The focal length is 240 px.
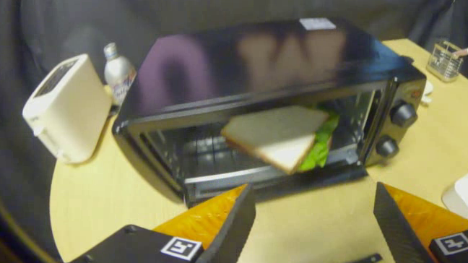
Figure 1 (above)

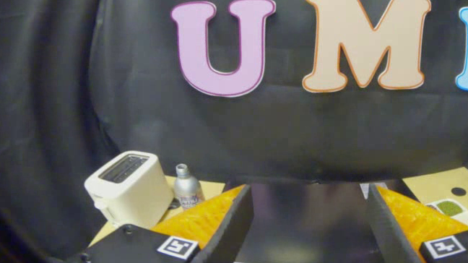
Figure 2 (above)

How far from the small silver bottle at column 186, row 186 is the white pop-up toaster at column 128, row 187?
Best guess: 131 mm.
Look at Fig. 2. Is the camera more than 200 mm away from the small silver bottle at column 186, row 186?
yes
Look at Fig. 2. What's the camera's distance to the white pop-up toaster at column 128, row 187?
I'd estimate 453 mm.
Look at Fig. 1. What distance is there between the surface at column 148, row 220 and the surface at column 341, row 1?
It's about 763 mm.
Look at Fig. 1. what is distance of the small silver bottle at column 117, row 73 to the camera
I'd say 402 mm.
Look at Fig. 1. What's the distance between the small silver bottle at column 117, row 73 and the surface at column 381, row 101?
Close to 437 mm.
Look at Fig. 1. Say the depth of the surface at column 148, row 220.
Close to 335 mm.
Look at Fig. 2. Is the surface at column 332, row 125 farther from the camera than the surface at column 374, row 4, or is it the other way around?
The surface at column 332, row 125 is the farther one.
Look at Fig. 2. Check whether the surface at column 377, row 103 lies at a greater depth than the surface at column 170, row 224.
yes
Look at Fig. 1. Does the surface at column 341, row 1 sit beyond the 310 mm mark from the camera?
yes
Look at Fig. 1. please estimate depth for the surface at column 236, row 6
Depth: 559 mm.
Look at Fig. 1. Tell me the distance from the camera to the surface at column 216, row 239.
It's roughly 95 mm from the lens.
